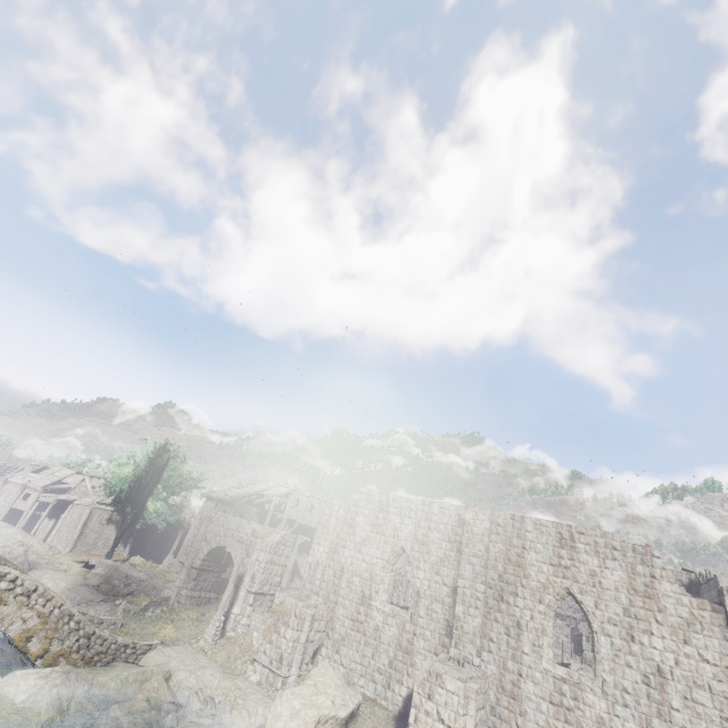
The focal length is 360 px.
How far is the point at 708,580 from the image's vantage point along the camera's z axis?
18047 mm

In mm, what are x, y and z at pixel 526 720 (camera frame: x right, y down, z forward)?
(6589, 14496, 14797)

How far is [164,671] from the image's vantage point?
17.2 meters

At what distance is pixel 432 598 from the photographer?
61.7ft

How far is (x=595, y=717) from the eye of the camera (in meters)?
13.9

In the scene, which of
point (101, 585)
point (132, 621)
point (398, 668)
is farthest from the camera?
point (101, 585)

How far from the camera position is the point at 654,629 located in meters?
14.3

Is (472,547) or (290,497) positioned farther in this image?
(290,497)

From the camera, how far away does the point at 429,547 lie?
66.1 feet

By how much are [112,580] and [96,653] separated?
15.4 m

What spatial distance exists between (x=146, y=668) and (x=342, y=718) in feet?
30.6

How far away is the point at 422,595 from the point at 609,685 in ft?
26.8

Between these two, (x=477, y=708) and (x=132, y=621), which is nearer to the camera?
(x=477, y=708)

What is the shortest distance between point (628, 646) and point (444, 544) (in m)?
8.30

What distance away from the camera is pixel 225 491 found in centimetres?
3966

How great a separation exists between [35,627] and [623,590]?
2466 cm

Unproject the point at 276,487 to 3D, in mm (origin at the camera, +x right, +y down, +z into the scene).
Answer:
(-9809, 13912, 41031)

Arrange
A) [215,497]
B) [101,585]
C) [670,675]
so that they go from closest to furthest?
[670,675]
[101,585]
[215,497]

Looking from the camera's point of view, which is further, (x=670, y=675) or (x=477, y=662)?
(x=477, y=662)

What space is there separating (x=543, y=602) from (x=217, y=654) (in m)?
17.4

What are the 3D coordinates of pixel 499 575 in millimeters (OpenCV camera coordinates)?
(6675, 10362, 17875)

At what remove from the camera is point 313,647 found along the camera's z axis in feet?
64.3

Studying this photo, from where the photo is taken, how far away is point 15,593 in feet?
48.1
